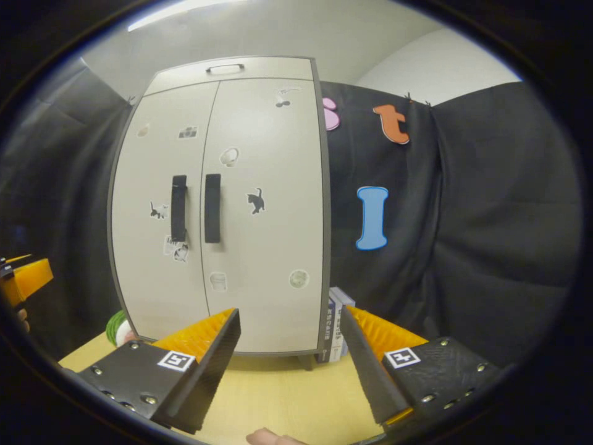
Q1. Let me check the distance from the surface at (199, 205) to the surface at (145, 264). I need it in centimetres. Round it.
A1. 24 cm

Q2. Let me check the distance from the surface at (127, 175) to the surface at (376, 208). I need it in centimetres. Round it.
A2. 97 cm

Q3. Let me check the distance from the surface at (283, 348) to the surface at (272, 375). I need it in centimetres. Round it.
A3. 14 cm

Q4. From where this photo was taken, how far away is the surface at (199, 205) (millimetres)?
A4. 394 mm

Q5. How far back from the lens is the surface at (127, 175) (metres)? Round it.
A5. 0.38 m

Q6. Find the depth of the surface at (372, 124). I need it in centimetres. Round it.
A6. 84 cm

